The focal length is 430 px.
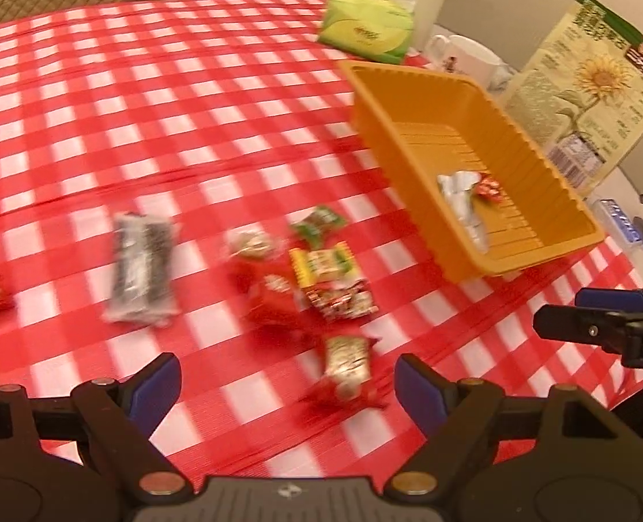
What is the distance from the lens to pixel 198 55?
480 millimetres

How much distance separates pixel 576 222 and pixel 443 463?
43.2 centimetres

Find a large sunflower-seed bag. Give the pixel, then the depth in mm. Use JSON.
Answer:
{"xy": [594, 93], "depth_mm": 467}

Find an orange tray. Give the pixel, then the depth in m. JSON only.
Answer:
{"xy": [421, 99], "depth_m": 0.485}

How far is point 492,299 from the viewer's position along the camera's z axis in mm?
362

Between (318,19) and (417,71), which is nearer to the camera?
(417,71)

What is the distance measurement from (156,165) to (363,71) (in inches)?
9.29

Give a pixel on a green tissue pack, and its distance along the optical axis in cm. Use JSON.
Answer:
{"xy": [367, 25], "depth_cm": 55.2}

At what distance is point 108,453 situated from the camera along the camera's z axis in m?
0.064

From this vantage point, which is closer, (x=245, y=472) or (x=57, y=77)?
(x=245, y=472)

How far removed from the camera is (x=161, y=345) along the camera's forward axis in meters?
0.258

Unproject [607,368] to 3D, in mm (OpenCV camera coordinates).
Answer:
(294, 109, 359)

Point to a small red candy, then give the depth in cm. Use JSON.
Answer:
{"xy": [489, 188], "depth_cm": 44.5}

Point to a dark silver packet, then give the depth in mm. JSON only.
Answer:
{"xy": [142, 269], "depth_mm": 262}

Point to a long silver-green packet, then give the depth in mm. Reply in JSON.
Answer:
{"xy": [459, 194], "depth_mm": 404}

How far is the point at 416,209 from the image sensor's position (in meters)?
0.380

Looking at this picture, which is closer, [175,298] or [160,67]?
[175,298]

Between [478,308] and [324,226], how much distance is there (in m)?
0.149

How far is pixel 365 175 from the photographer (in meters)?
0.415

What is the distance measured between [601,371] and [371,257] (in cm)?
26.7

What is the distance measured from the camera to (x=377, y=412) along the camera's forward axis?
0.270 meters

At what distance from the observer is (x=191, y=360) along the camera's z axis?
0.258 m

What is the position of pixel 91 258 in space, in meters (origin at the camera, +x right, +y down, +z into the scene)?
(-0.163, -0.001, 0.276)
